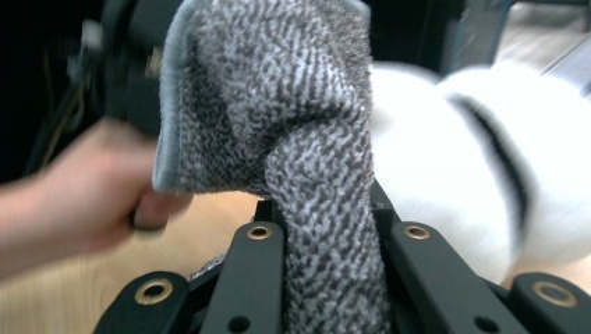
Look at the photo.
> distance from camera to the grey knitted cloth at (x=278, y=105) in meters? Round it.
approximately 0.07 meters
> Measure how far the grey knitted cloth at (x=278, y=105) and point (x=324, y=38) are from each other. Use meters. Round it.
approximately 0.02 meters
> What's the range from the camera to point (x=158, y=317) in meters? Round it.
approximately 0.05 meters
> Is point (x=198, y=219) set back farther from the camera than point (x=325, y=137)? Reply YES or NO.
YES
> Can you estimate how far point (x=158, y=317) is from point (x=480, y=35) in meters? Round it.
approximately 1.89 meters
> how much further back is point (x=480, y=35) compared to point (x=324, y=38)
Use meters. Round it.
approximately 1.45 meters
